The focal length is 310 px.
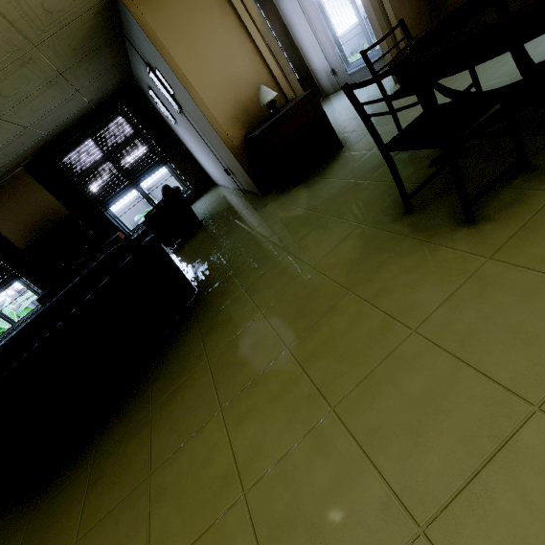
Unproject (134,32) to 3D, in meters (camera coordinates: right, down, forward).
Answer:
(-1.72, -3.02, 3.76)

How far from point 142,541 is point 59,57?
4.95 meters

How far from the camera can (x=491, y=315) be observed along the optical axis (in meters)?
1.21

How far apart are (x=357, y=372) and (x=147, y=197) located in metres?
7.47

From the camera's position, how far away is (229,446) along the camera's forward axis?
1538 mm

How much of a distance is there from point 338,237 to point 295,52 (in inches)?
298

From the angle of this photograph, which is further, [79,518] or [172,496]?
[79,518]

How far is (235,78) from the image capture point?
386 centimetres

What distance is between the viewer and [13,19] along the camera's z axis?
2682 millimetres

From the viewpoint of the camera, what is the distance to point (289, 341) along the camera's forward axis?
183 cm

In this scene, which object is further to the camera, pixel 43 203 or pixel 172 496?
pixel 43 203

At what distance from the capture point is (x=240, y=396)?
5.72 ft

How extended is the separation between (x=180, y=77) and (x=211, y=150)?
52.9 inches

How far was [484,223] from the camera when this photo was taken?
1.58 m

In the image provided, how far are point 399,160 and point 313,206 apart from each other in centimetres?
89

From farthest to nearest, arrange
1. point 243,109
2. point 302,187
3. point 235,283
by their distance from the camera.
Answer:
1. point 243,109
2. point 302,187
3. point 235,283

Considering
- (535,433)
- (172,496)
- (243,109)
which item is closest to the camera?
(535,433)

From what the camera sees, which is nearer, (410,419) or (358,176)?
(410,419)

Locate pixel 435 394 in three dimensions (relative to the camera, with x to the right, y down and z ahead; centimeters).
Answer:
(60, 45, 114)

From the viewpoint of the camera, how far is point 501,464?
2.94 feet

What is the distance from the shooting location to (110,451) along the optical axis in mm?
2108

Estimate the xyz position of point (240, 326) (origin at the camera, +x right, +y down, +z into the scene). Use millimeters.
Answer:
(-227, 389, 2271)

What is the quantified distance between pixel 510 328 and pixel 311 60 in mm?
8554
